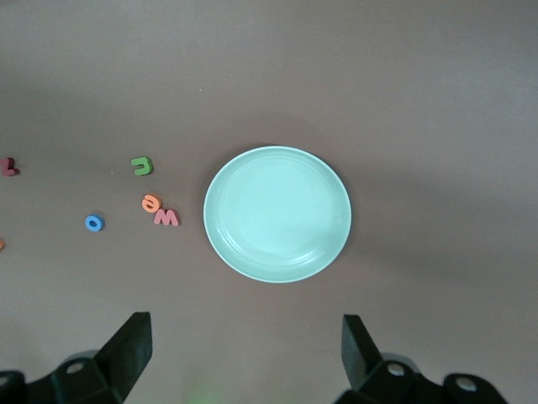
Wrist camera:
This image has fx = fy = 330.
<question>Would you mind estimating how wide the pale mint plate is?</question>
<answer>Approx. 198 millimetres.</answer>
<question>Estimate the distance from the camera to the pale mint plate.</question>
<answer>Approx. 456 millimetres.</answer>
